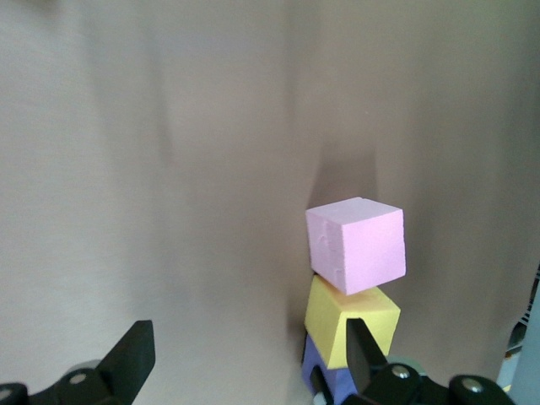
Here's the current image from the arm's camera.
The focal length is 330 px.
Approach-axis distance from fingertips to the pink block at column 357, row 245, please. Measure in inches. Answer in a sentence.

Measured along the approach axis, the fingertips are short of the pink block at column 357, row 245 by 3.5 in.

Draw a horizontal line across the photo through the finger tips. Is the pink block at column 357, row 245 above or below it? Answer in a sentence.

In the photo, the pink block at column 357, row 245 is above the finger tips.

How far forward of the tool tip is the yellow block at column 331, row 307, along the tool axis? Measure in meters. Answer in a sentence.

In the gripper's forward direction, the gap from the tips to the yellow block at column 331, row 307 measures 0.115 m.

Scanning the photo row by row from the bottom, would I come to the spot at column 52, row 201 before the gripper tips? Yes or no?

No.

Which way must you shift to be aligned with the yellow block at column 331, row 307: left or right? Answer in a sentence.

Aligning the TCP with the yellow block at column 331, row 307 requires a shift to the right.

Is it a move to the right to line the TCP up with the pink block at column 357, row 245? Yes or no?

yes

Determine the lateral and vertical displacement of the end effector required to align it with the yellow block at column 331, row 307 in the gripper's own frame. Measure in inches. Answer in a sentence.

The in-plane displacement from the gripper axis to the yellow block at column 331, row 307 amounts to 2.5 in to the right and 1.7 in down.

